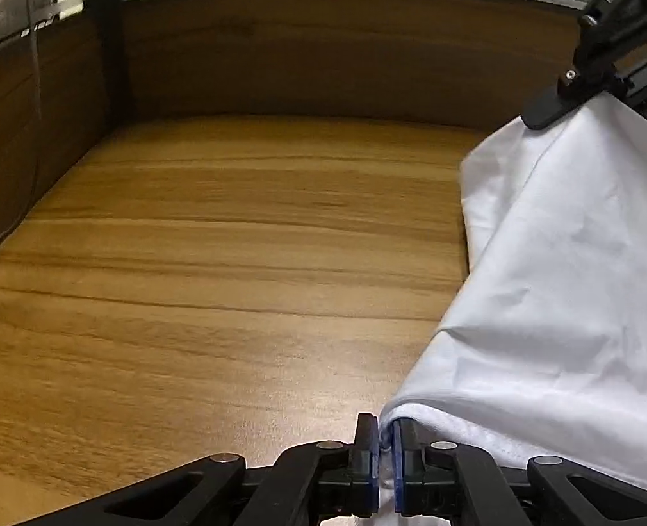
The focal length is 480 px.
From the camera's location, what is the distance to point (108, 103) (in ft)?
1.391

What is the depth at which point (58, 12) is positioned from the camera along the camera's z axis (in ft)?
1.115

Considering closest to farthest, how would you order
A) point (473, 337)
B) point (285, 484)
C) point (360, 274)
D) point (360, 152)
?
point (285, 484) → point (473, 337) → point (360, 274) → point (360, 152)

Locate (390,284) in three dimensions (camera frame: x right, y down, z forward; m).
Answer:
(0.035, 0.011, 0.253)

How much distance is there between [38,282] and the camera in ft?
0.873

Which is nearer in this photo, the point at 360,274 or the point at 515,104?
the point at 360,274

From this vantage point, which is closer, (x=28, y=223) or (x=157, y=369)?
(x=157, y=369)

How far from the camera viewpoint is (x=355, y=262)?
0.875 ft

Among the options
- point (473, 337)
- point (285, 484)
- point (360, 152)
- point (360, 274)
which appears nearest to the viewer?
point (285, 484)

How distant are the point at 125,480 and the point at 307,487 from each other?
0.410ft

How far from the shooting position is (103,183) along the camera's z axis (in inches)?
13.85

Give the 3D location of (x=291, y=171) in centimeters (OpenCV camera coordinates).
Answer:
(-2.4, -6.6, 34.8)

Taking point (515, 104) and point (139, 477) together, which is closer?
point (139, 477)

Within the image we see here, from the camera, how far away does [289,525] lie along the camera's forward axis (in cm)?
6.8

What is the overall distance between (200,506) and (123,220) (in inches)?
10.67

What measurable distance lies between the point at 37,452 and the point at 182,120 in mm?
335

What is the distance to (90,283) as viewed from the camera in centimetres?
26.2

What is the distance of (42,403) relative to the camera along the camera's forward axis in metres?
0.198

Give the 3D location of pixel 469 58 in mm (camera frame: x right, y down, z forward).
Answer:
(121, -182, 385)

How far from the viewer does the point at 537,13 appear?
351 millimetres

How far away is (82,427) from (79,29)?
344 mm

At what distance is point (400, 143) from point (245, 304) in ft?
0.686

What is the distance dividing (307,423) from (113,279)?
0.487 ft
